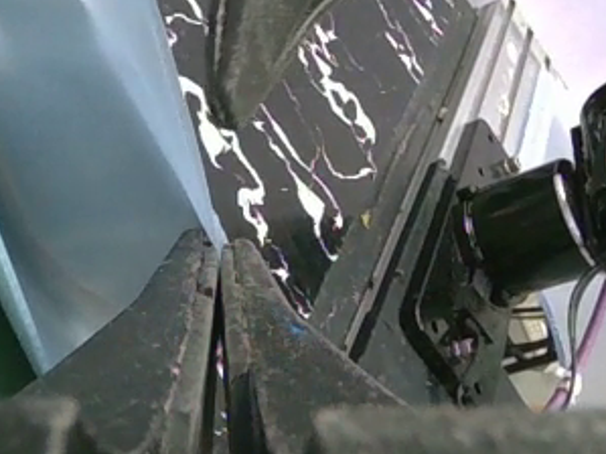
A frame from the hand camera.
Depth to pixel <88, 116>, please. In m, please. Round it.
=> ~0.12 metres
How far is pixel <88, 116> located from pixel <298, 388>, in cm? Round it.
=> ~6 centimetres
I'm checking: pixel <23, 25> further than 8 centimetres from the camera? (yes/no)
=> yes
